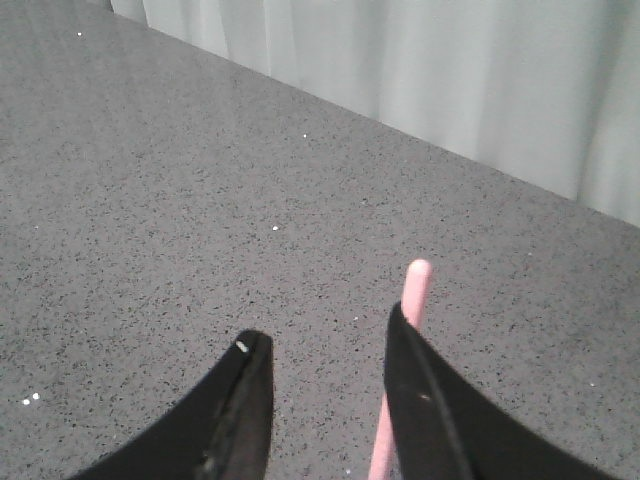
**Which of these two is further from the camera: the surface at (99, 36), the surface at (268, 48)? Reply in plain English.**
Of the two, the surface at (99, 36) and the surface at (268, 48), the farther is the surface at (99, 36).

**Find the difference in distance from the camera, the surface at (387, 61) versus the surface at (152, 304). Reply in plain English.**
The distance from the camera to the surface at (387, 61) exceeds that to the surface at (152, 304) by 16.5 cm.

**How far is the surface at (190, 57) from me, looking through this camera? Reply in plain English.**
The camera sees the surface at (190, 57) at a depth of 76.2 cm.

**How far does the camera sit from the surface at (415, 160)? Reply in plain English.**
The camera depth at the surface at (415, 160) is 56.7 cm.

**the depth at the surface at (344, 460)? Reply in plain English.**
The surface at (344, 460) is at a depth of 32.2 cm.

